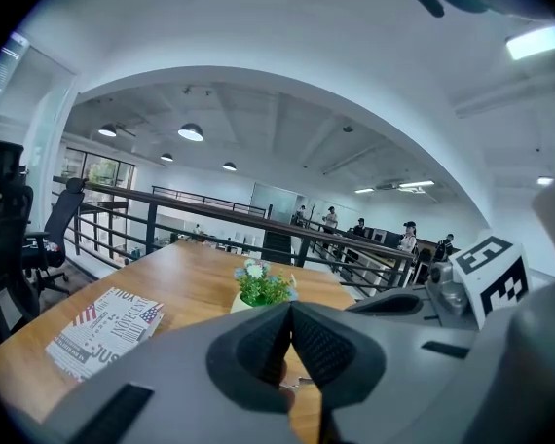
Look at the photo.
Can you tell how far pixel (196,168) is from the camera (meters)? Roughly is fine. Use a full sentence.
Pixel (196,168) lies at roughly 5.52 meters from the camera.

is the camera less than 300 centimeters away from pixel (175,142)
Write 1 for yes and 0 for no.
0

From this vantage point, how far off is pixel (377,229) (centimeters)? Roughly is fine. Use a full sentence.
Pixel (377,229) is at a depth of 234 centimeters.

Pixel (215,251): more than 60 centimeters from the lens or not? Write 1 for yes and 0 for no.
1

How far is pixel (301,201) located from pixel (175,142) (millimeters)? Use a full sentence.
A straight line from pixel (301,201) to pixel (175,142) would be 5858 millimeters long.

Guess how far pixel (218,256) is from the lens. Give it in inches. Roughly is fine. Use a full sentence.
Pixel (218,256) appears at a camera distance of 31 inches.

